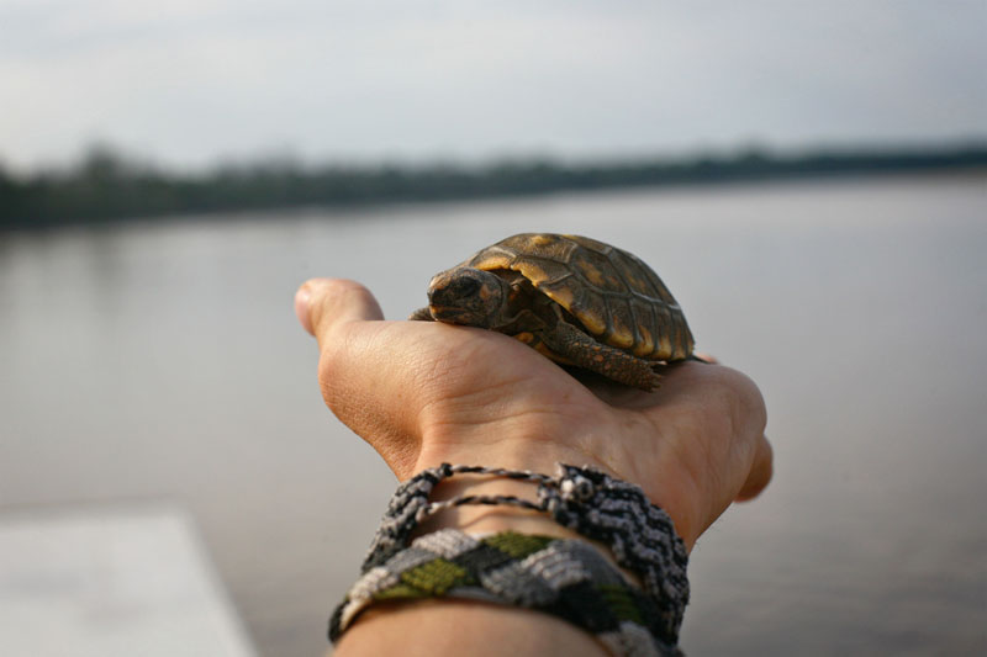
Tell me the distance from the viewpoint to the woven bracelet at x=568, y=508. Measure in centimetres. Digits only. 22.9
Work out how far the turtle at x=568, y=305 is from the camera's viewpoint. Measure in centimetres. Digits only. 33.0
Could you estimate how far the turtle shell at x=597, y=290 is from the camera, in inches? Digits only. 13.4
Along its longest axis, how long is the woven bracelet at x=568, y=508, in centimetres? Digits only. 5.2
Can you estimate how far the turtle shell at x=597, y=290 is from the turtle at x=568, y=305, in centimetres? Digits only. 1.4
